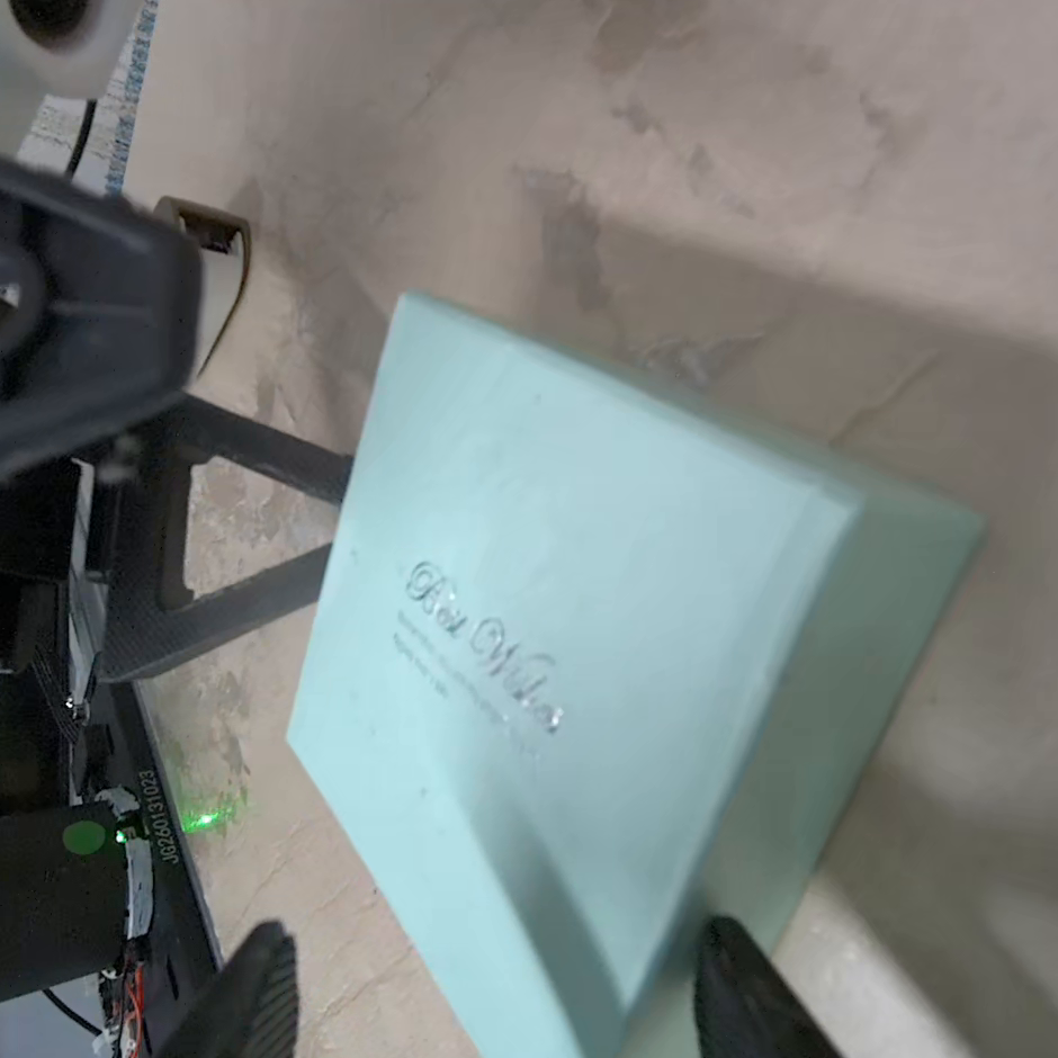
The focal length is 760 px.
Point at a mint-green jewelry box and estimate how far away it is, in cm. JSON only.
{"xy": [628, 611], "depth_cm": 10.1}
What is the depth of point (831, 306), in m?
0.114
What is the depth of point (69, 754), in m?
0.371
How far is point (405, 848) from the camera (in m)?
0.129
